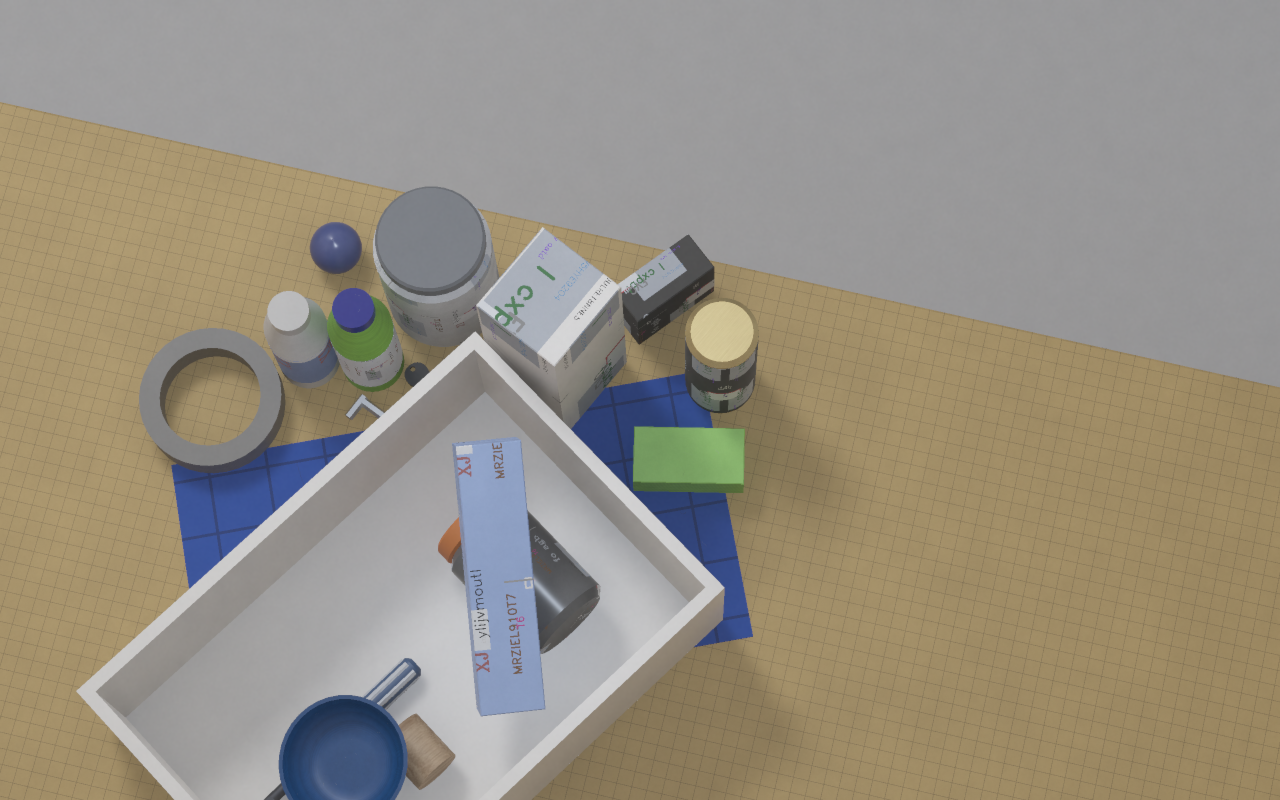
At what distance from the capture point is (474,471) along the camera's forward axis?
2118mm

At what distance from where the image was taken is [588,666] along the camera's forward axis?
2.22 m

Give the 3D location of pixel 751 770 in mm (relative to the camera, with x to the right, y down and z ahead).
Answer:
(82, 272, 2201)

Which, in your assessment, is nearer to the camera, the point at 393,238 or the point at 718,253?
the point at 393,238

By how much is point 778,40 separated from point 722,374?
1.16 meters

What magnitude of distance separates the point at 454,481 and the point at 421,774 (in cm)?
22.9

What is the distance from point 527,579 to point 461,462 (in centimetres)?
9.6

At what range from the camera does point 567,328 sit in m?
2.09

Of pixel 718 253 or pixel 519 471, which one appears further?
pixel 718 253

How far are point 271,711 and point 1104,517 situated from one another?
0.64 metres

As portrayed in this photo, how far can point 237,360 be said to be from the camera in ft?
7.50

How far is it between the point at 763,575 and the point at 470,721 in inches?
9.57

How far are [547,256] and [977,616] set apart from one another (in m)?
0.43

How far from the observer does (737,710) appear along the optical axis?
2.21m

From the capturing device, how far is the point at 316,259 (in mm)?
2278

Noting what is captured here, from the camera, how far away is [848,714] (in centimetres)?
221.1

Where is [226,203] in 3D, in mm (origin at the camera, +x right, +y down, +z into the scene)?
(-320, -152, 2321)

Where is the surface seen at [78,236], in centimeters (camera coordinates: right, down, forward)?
(-43.3, -12.6, 231.6)

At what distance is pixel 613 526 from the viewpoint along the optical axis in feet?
7.37

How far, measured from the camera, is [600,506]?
7.325ft
